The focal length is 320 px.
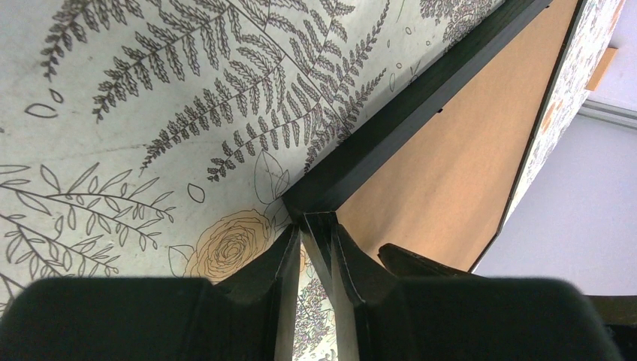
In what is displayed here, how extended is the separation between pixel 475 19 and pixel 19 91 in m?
0.211

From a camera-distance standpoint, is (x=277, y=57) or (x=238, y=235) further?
(x=238, y=235)

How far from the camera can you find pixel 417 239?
0.852ft

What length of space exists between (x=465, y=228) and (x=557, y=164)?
0.533 m

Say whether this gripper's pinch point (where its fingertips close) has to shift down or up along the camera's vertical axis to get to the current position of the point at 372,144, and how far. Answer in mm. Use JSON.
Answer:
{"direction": "up", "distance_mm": 37}

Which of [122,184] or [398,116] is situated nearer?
[122,184]

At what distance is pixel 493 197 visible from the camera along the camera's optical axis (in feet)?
1.277

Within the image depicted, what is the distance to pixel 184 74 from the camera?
3.43 inches

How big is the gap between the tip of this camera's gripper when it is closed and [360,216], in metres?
0.036

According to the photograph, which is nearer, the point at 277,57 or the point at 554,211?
the point at 277,57

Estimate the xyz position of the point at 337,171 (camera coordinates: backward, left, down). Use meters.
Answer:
(-0.143, -0.008, -0.005)

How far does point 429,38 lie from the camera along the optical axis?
6.45 inches

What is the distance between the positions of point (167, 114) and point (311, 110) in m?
0.055

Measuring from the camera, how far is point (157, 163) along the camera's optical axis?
9.3cm

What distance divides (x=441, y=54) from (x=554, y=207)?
27.15 inches

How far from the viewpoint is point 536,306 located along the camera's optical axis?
0.104 ft

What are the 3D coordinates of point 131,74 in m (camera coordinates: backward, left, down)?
(-0.078, 0.046, -0.027)

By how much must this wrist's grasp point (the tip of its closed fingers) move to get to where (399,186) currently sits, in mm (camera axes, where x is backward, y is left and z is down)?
(-44, -49, -17)

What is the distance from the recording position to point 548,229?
683 millimetres

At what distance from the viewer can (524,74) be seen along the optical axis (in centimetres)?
27.2

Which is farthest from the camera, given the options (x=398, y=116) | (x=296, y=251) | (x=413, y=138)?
(x=413, y=138)

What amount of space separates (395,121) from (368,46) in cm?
3.9

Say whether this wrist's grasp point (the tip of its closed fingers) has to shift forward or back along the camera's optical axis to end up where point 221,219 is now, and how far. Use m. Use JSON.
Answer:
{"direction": "back", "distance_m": 0.030}

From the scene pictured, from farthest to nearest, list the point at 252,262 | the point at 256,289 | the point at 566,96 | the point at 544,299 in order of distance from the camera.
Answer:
1. the point at 566,96
2. the point at 252,262
3. the point at 256,289
4. the point at 544,299

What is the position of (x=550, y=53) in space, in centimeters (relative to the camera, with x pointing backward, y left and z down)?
(-30.1, -21.7, -12.2)

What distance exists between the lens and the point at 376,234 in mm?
198

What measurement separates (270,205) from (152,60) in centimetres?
7.1
